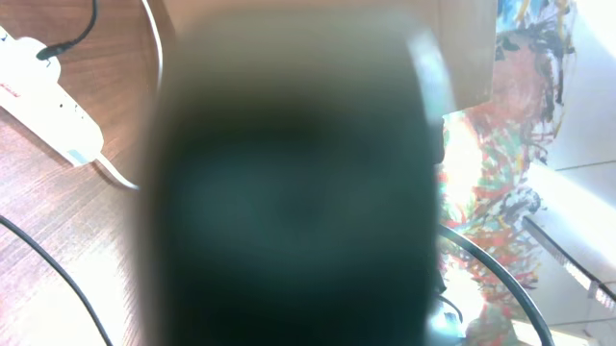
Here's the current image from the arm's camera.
Distance from the spot at pixel <553, 29> to the spot at pixel <102, 145>, in meters?
Somewhere around 2.7 m.

Say the depth of the spot at pixel <583, 57>. Give it in meters.
2.1 m, roughly.

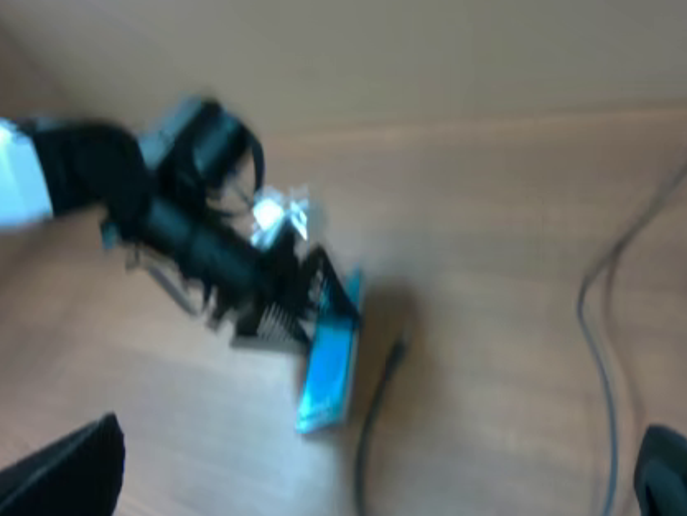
Distance from the spot at pixel <102, 56> to the spot at pixel <549, 454>, in meters?
Somewhere around 0.8 m.

Say the depth of the spot at pixel <284, 422>. Give it in meters.
0.5 m, roughly.

